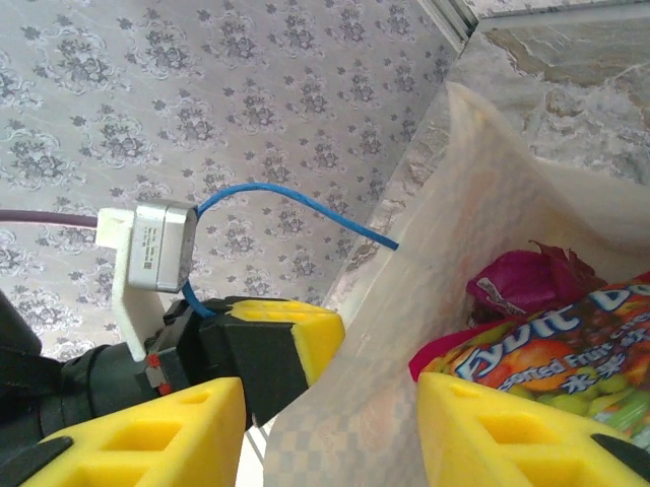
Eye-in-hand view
does the gripper need to shift right to line up with the crumpled magenta wrapper at (x=527, y=279)
Answer: yes
Compute the distance along the gripper's forward axis from the finger tips to the crumpled magenta wrapper at (x=527, y=279). In inches, please.
Answer: 7.5 in
